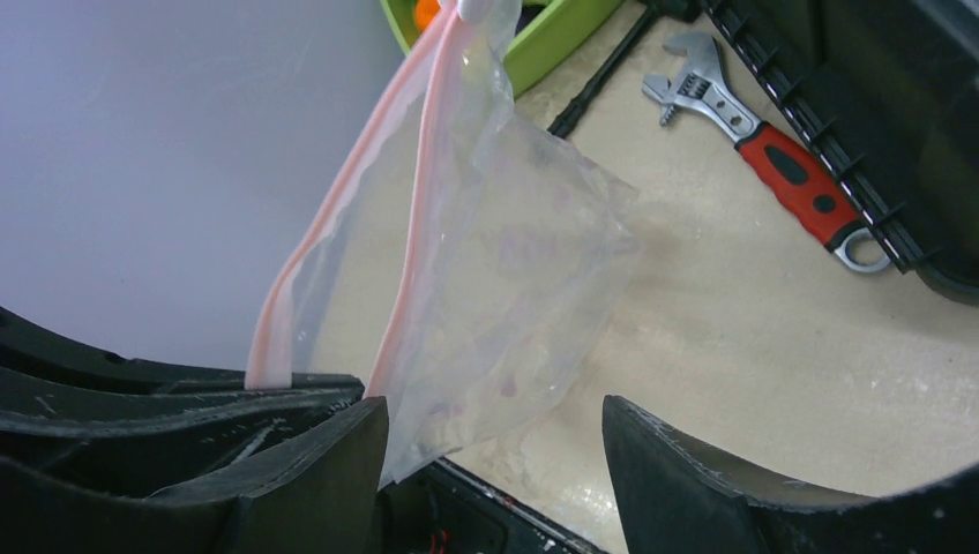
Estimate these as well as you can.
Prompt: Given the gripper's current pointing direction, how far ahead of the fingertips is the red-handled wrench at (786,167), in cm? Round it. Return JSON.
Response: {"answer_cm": 23}

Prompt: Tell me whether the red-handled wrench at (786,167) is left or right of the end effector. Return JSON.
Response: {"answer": "right"}

